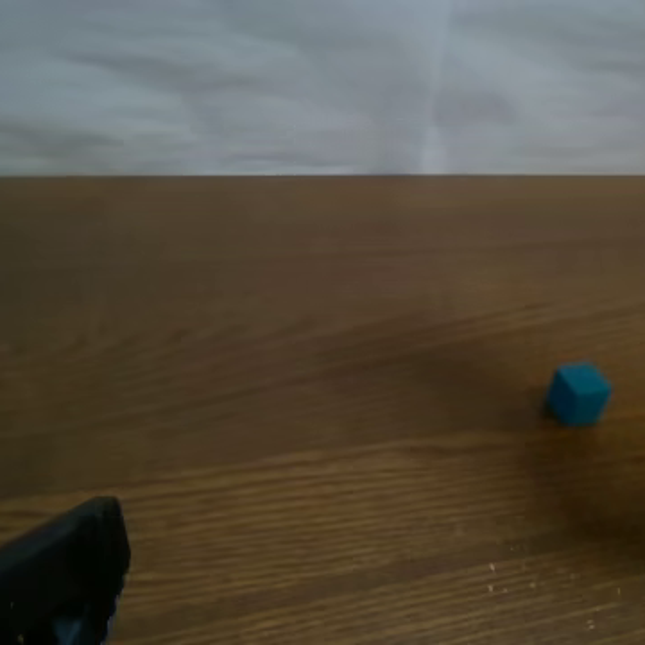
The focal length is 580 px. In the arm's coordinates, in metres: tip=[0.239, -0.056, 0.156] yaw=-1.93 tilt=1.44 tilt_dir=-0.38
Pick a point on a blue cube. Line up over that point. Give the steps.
Blue cube: at (576, 393)
Spot straight below the gripper: below the picture
Error right in the picture ≈ 0.113 m
Error up in the picture ≈ 0.214 m
Picture right, in the arm's axes = (cos(yaw), sin(yaw)) = (cos(-1.93), sin(-1.93)) = (-0.352, -0.936)
Picture up, in the arm's axes = (-sin(yaw), cos(yaw)) = (0.936, -0.352)
Move = error right × picture right + error up × picture up = 0.113 × (-0.352, -0.936) + 0.214 × (0.936, -0.352) = (0.161, -0.181) m
Goal = tip + move = (0.239, -0.056) + (0.161, -0.181) = (0.400, -0.237) m
Distance to move = √(0.161² + (-0.181)²) = 0.242 m
Lined up before moving (within 0.02 m)? 0.242 ≥ 0.02, so no
